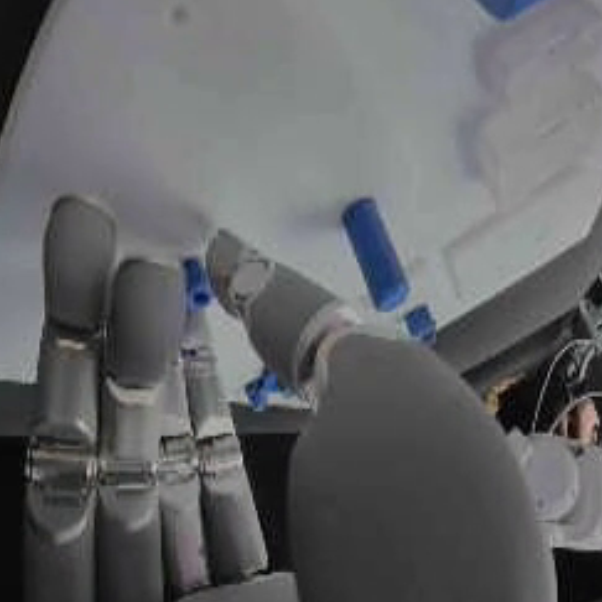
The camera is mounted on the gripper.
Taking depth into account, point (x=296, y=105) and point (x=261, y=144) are 0.017 m apart.
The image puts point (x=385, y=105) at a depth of 0.120 m.
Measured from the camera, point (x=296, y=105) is 0.108 m away.
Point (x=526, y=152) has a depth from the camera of 0.163 m.
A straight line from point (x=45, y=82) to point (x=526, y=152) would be 0.216 m long.
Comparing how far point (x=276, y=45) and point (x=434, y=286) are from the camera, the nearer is point (x=276, y=45).
